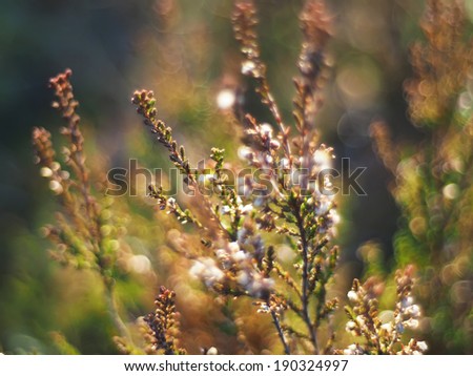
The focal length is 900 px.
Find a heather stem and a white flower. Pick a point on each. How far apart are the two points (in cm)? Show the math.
Heather stem: at (306, 282), depth ~ 20.9 cm
White flower: at (206, 271), depth ~ 20.7 cm
Gap across the image ~ 2.3 cm
Depth gap = 20.9 - 20.7 = 0.2 cm
Distance = sqrt(gap across the image**2 + depth gap**2) = sqrt(2.3**2 + 0.2**2) = 2.3 cm
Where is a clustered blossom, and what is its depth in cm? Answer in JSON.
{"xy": [376, 325], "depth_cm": 20.9}
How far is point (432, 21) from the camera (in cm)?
28.2
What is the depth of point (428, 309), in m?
0.29
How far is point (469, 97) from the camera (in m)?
0.30
